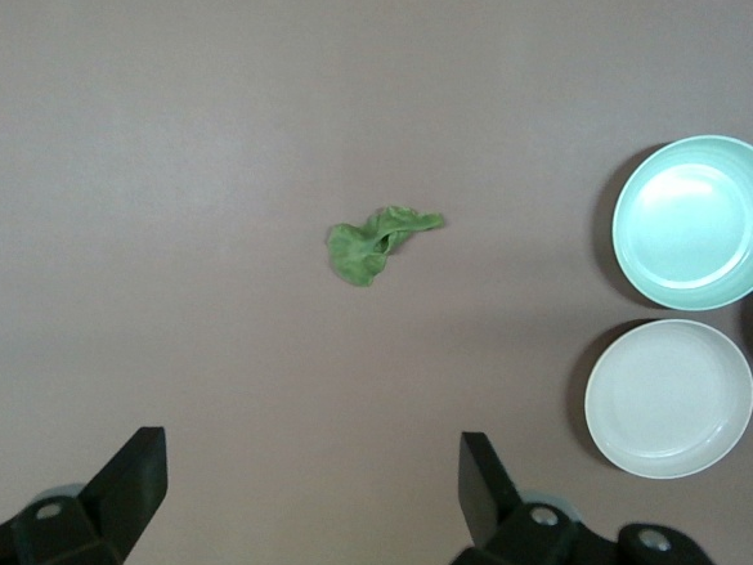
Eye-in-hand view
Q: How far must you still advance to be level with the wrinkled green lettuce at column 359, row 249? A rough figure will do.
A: Approximately 0.42 metres.
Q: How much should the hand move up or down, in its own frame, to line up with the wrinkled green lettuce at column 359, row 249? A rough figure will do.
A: Up 0.05 metres.
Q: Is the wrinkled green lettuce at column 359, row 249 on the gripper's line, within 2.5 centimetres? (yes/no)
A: No.
